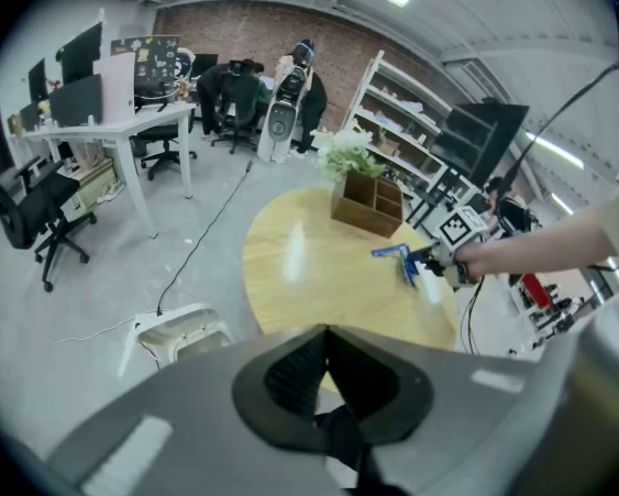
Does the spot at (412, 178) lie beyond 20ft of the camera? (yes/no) No
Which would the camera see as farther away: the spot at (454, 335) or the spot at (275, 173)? The spot at (275, 173)
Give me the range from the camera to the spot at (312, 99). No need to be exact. 6ft
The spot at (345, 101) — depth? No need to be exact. 8ft
